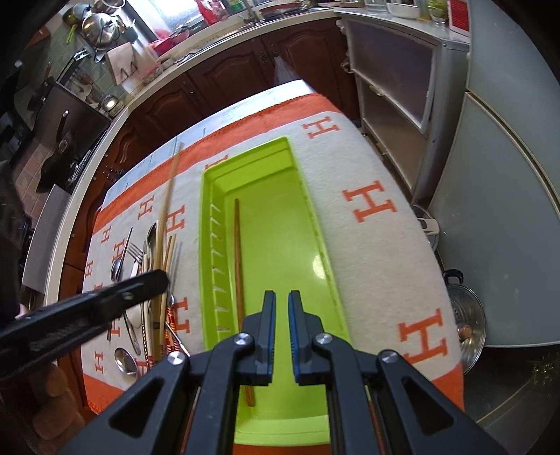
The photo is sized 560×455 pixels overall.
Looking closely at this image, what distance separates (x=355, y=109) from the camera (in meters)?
0.982

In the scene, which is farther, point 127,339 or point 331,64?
point 331,64

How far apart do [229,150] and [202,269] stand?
228mm

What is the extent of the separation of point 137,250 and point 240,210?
0.218 meters

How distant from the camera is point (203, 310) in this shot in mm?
175

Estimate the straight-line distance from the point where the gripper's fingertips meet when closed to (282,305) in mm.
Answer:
76

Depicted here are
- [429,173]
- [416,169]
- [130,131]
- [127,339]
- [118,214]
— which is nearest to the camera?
[127,339]

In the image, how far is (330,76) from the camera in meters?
0.807

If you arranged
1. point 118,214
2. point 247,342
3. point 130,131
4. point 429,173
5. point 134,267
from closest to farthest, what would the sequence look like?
point 247,342
point 134,267
point 118,214
point 429,173
point 130,131

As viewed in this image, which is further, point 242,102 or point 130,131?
point 130,131

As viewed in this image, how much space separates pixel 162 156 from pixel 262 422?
54.6 cm

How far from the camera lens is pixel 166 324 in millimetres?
229

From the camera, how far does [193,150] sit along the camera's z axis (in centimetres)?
37.5

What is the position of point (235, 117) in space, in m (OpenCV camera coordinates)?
(-0.095, -0.260, 0.389)

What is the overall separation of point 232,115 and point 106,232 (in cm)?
41.1

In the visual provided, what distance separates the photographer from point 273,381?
0.564 ft

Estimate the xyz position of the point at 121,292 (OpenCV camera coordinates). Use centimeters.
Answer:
(-8.8, 2.8, 9.3)

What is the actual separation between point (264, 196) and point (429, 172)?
0.656 m

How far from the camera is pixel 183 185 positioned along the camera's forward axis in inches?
13.29

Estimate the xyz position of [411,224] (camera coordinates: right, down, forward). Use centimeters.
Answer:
(13.5, -1.8, 19.2)

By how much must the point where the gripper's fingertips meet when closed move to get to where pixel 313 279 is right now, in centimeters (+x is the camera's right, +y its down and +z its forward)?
(3.0, 0.0, 7.1)

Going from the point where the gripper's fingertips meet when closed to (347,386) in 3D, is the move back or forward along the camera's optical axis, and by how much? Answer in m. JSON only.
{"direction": "back", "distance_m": 0.076}

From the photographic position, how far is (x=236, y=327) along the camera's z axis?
20.3 centimetres

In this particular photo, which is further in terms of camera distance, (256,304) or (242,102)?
(242,102)

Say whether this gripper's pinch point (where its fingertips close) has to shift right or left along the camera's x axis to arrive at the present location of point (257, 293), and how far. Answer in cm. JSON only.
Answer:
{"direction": "left", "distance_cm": 2.5}

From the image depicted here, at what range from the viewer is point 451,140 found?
43.0cm

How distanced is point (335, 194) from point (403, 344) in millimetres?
170
